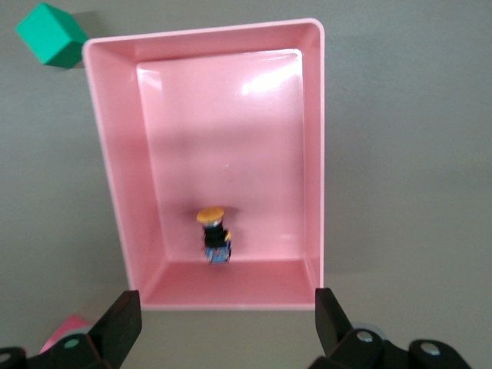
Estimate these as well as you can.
Operator: I'm about to grab the pink plastic tray @ x=211, y=121. How wide is it? A rough figure will do. Reply in plain English.
Robot: For the pink plastic tray @ x=211, y=121, the width is 242 mm.
Operator: Depth estimate for the pink plastic tray @ x=211, y=121, please. A rough figure will do. Reply in plain English.
Robot: Measured from the camera, the pink plastic tray @ x=211, y=121 is 407 mm away.
Operator: I want to know how far the green cube @ x=50, y=31 is from the camera. A rough figure will do. Reply in plain English.
Robot: The range from the camera to the green cube @ x=50, y=31 is 344 mm.
